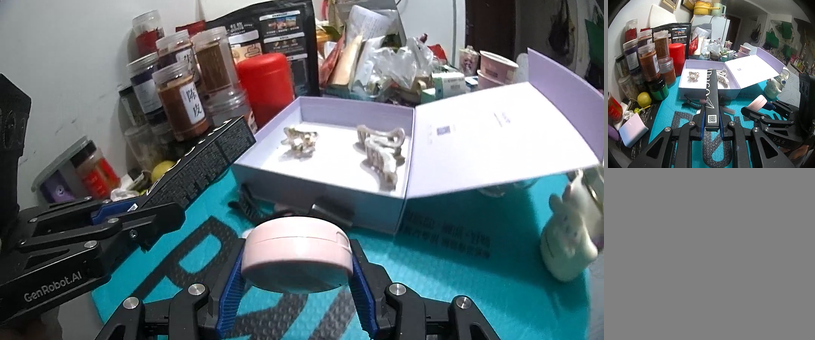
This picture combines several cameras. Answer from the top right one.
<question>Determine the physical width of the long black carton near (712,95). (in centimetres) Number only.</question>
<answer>1.7</answer>
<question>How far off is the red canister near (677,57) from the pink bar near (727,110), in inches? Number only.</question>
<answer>11.9</answer>
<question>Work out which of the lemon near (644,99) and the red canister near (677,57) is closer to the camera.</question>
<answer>lemon</answer>
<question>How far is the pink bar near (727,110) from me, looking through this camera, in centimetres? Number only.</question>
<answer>26.1</answer>
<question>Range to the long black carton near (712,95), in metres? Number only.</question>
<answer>0.118</answer>
